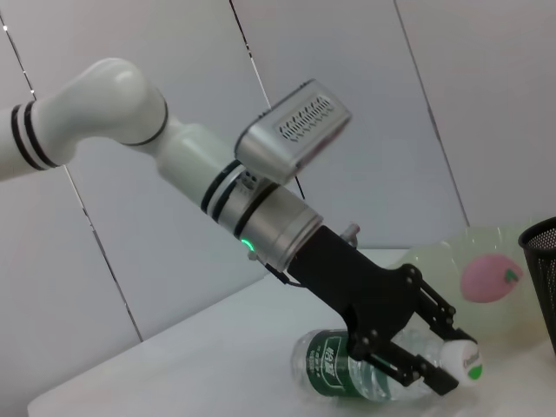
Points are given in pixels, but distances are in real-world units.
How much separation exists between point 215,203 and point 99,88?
0.124 meters

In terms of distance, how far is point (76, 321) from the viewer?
0.896 m

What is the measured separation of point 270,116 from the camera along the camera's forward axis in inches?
14.48

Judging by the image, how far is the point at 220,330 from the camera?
830 mm

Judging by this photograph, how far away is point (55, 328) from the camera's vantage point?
2.886 feet

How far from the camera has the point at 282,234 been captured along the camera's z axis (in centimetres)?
40.1

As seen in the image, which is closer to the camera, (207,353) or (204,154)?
(204,154)

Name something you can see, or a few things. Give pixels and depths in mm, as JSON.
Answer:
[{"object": "bottle", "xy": [347, 376], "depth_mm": 449}]

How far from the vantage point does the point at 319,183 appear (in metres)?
1.031

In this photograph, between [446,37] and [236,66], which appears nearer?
[446,37]

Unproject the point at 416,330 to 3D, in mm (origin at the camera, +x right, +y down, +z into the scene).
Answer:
(110, 100, 438)

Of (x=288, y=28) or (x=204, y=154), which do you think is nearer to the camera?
(x=204, y=154)

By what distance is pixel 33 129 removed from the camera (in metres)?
0.434

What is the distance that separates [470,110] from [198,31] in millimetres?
555

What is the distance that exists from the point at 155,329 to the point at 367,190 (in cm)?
45.5

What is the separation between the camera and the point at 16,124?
43.6cm

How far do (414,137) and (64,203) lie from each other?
58.1cm

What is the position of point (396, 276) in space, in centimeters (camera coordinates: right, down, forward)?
(8.6, 5.1, 40.4)
